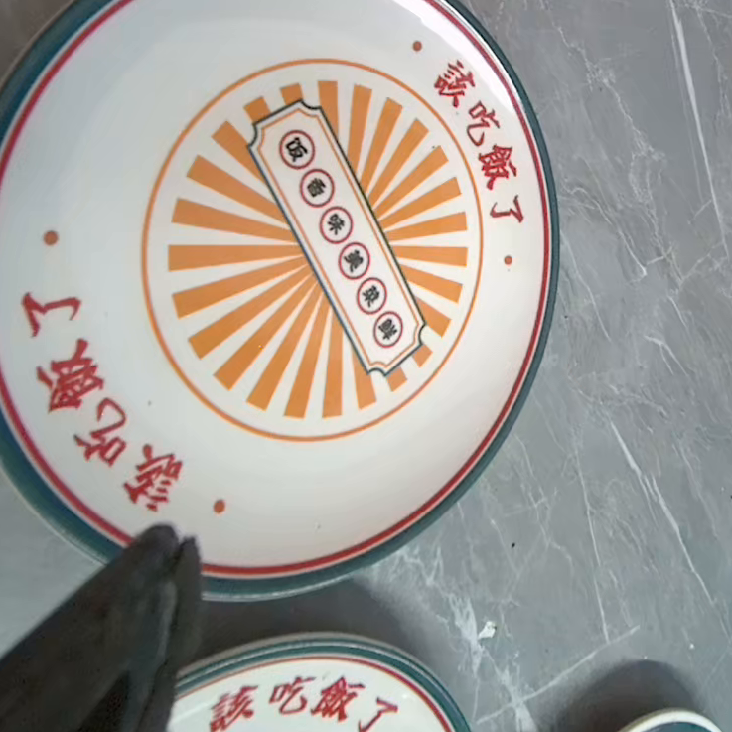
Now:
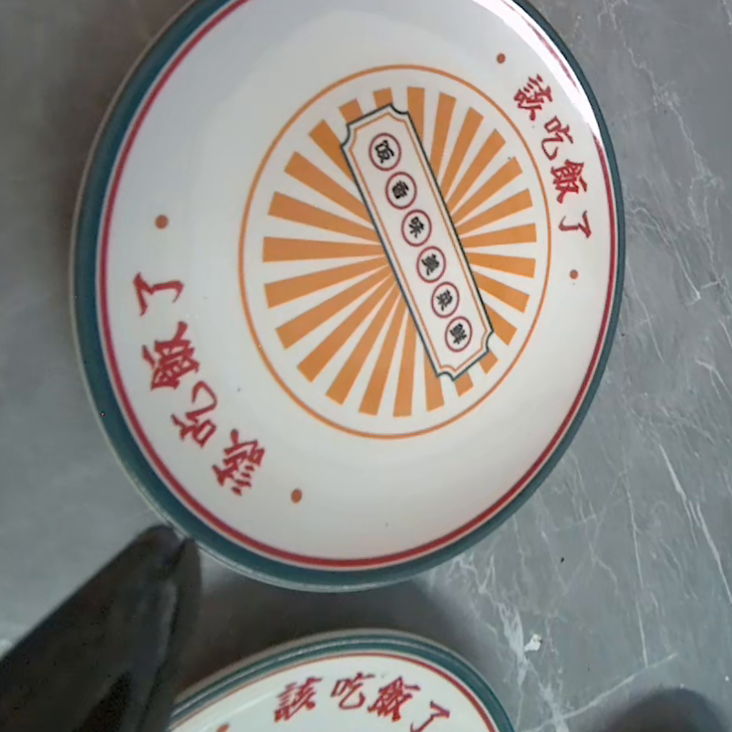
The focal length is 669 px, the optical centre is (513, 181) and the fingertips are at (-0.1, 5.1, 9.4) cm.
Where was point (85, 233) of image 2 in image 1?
out of view
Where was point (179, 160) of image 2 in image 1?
[65, 172]
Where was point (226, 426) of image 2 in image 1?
[138, 442]
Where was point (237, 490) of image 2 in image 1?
[153, 505]
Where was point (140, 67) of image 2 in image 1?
[11, 78]
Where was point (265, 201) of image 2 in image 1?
[167, 209]
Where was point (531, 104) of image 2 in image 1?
[453, 91]
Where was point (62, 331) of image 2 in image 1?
out of view
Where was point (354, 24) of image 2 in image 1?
[253, 20]
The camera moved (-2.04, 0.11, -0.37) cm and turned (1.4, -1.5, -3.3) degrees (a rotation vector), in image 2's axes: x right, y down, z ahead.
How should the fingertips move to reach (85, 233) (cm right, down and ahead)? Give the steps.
In image 1: out of view, so can't triangulate
Depth by eye ≈ 15.4 cm
Right of the camera = (x − centre x) × depth ÷ focal length = (85 − 513) × 15.4 ÷ 669 = -9.9 cm
Down from the camera = (y − centre y) × depth ÷ focal length = (233 − 181) × 15.4 ÷ 669 = 1.2 cm
From the fingertips = (right, down, depth) − fingertips = (-9.9, 1.2, 15.4) − (-0.1, 5.1, 9.4) = (-9.8, -3.9, 6.0) cm
Between the fingers? no
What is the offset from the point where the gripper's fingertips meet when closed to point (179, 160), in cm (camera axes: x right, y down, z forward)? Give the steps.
In image 1: (65, 172)
Lens distortion: small
With the camera's turn undone = (65, 172) rotated by (-1.4, 1.5, 3.3) degrees = (91, 164)
Parallax in x = 91 − 179 = -88 px
Pixels from centre = 91 − 513 = -422 px
Depth = (focal length × move right − pixels from centre × move ahead) ÷ parallax = (669 × (-2.04) − (-422) × (-0.37)) ÷ (-88) = (-1364.76 − 156.14) ÷ (-88) = -1520.9 ÷ (-88) = 17.3 cm
Right of the camera = (x − centre x) × depth ÷ focal length = (179 − 513) × 17.3 ÷ 669 = -8.6 cm
Down from the camera = (y − centre y) × depth ÷ focal length = (160 − 181) × 17.3 ÷ 669 = -0.5 cm
From the fingertips = (right, down, depth) − fingertips = (-8.6, -0.5, 17.3) − (-0.1, 5.1, 9.4) = (-8.5, -5.6, 7.9) cm
Between the fingers? no
